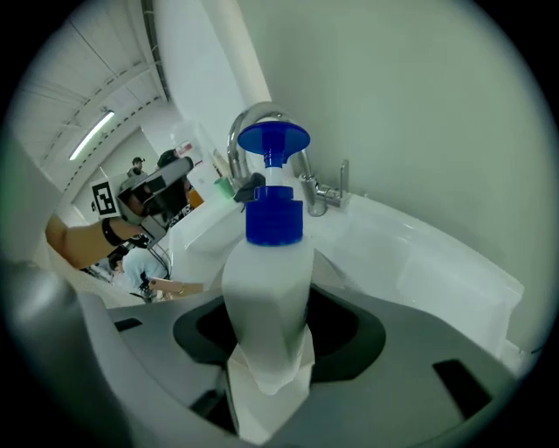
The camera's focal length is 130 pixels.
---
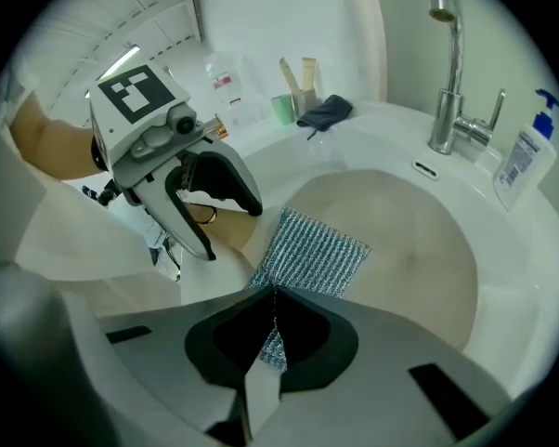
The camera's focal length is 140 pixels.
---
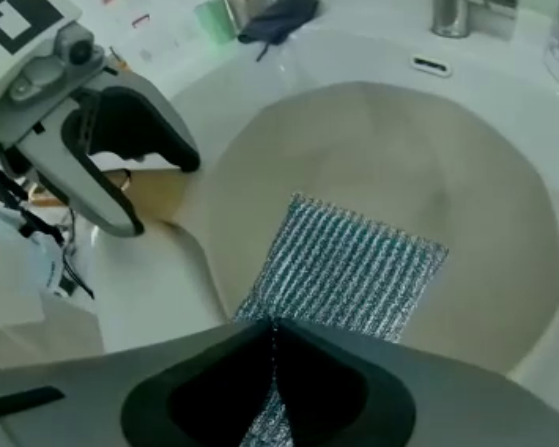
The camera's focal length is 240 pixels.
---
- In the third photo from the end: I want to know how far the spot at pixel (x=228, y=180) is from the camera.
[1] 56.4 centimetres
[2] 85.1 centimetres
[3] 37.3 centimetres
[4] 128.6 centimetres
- 1
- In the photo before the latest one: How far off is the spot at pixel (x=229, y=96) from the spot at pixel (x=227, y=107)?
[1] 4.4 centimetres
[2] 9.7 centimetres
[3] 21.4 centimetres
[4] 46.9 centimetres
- 2
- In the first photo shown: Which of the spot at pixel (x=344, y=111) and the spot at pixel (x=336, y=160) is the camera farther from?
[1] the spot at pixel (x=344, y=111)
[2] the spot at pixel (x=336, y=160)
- 2
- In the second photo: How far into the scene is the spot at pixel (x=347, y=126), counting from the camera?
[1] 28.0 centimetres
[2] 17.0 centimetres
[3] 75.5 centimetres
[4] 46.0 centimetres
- 1
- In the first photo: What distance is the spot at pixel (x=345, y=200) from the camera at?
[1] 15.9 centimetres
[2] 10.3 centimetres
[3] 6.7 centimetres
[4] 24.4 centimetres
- 4
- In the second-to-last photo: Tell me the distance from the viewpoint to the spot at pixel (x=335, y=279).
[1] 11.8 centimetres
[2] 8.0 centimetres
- 1
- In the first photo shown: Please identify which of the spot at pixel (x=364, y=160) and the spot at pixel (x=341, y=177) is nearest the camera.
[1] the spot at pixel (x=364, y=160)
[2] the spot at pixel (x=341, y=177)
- 2
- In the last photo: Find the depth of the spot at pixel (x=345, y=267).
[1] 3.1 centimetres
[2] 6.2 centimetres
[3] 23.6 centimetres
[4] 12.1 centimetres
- 4
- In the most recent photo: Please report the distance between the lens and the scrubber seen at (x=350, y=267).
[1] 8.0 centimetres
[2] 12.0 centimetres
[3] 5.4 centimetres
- 2
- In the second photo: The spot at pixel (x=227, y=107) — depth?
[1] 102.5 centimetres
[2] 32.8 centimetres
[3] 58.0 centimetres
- 1
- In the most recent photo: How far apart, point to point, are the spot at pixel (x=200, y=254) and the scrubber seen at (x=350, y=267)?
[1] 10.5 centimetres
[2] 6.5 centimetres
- 1
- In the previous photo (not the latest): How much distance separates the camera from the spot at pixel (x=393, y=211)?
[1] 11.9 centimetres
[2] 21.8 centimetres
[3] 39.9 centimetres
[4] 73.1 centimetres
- 2
